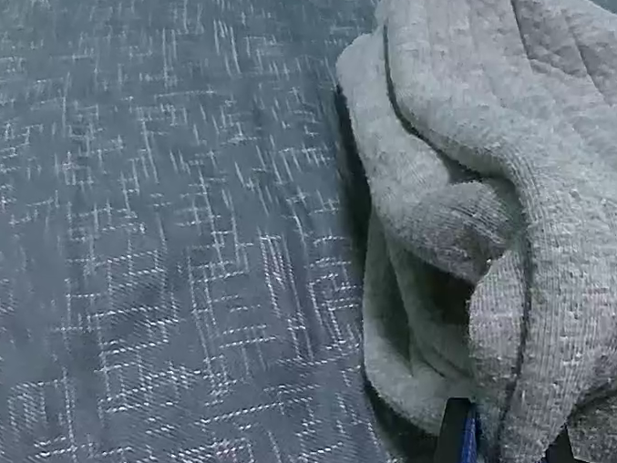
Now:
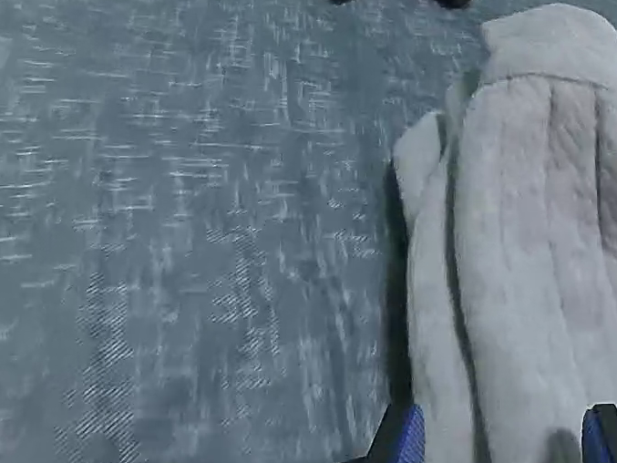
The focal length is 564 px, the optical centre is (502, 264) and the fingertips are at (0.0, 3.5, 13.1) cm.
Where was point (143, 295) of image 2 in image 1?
[114, 215]
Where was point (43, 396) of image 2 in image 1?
[27, 308]
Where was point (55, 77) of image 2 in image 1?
[28, 67]
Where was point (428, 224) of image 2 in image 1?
[369, 90]
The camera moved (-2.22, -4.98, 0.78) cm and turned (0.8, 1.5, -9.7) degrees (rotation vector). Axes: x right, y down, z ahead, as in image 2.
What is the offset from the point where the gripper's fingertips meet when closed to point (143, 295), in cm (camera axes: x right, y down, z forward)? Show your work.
In image 1: (114, 215)
Lens distortion: too large to triangulate
Estimated depth ≈ 15.8 cm
Right of the camera ≈ -11.8 cm
Down from the camera ≈ 1.0 cm
From the fingertips = (right, down, depth) - fingertips = (-11.8, 1.0, 15.8) - (0.0, 3.5, 13.1) = (-11.8, -2.5, 2.7) cm
Between the fingers? no
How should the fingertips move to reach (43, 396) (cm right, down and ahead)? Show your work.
In image 1: (27, 308)
Lens distortion: too large to triangulate
Estimated depth ≈ 12.3 cm
Right of the camera ≈ -13.8 cm
Down from the camera ≈ 3.9 cm
From the fingertips = (right, down, depth) - fingertips = (-13.8, 3.9, 12.3) - (0.0, 3.5, 13.1) = (-13.8, 0.4, -0.8) cm
Between the fingers? no
